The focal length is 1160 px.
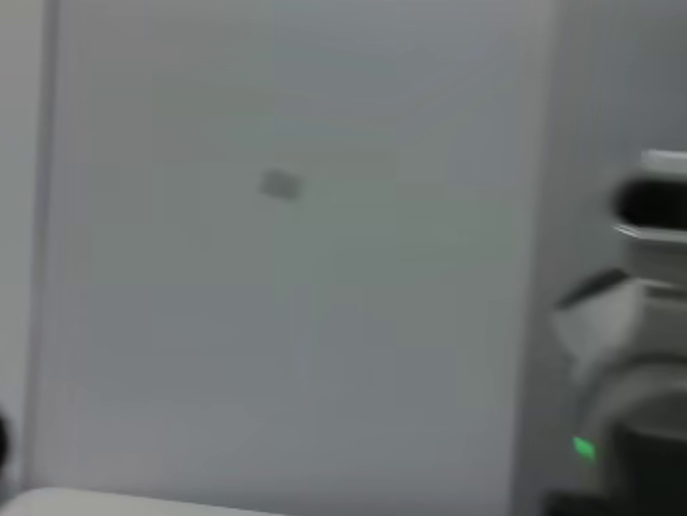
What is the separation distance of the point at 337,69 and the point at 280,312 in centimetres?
19.7

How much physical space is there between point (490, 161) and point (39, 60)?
0.358m

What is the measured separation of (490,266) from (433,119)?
0.124 metres

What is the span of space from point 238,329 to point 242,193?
4.32 inches

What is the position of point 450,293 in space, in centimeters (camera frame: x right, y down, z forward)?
(8.4, 2.8, 92.7)

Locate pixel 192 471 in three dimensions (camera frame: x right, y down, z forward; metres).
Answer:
(-0.123, 0.174, 0.944)

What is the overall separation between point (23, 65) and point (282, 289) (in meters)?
0.264

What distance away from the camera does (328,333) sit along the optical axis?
93.2 centimetres

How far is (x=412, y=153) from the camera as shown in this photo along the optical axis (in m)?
0.916

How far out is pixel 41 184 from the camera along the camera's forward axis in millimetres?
905

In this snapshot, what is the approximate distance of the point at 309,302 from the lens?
0.930 m

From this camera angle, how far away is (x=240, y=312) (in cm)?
93.1

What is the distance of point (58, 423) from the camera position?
939 mm

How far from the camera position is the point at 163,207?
0.921 metres

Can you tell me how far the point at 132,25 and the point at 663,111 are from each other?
754mm

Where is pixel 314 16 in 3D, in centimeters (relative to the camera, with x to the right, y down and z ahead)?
(-2.2, -18.8, 90.4)

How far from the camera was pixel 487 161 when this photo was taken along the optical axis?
36.08 inches

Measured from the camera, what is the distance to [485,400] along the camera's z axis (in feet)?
3.063
